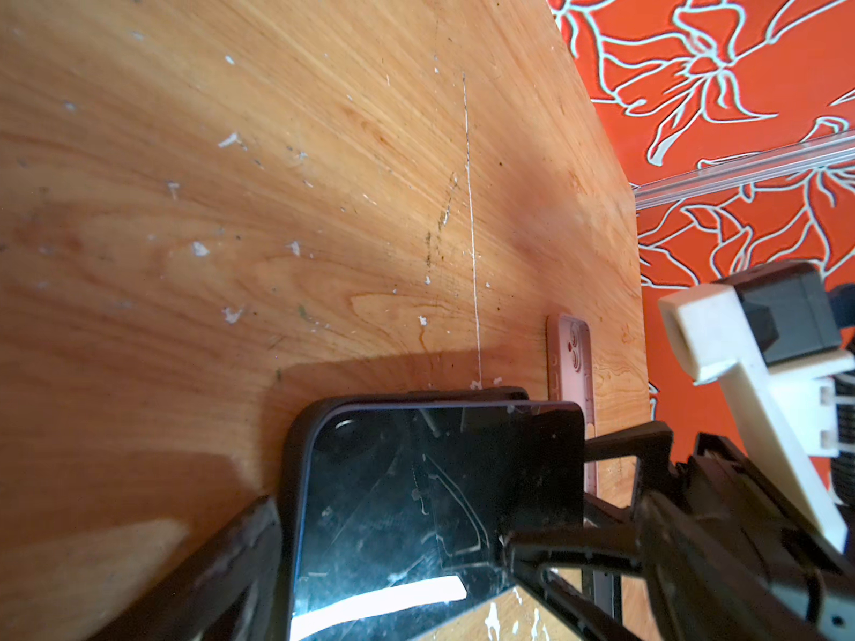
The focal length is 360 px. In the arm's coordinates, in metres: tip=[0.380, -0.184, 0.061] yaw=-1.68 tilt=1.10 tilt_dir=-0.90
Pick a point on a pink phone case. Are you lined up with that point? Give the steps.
Pink phone case: pixel (570, 356)
Spot straight below the gripper: (381, 499)
Offset right in the picture: about 0.231 m
Offset up in the picture: about 0.058 m
Picture right, in the arm's axes = (cos(yaw), sin(yaw)) = (cos(-1.68), sin(-1.68)) = (-0.109, -0.994)
Picture up, in the arm's axes = (-sin(yaw), cos(yaw)) = (0.994, -0.109)
Move = offset right * picture right + offset up * picture up = 0.231 * (-0.109, -0.994) + 0.058 * (0.994, -0.109) = (0.032, -0.236) m
Target = tip + move = (0.380, -0.184) + (0.032, -0.236) = (0.412, -0.420) m
Distance to move = sqrt(0.032^2 + (-0.236)^2) = 0.238 m
Lined up (within 0.02 m)? 0.238 >= 0.02, so no
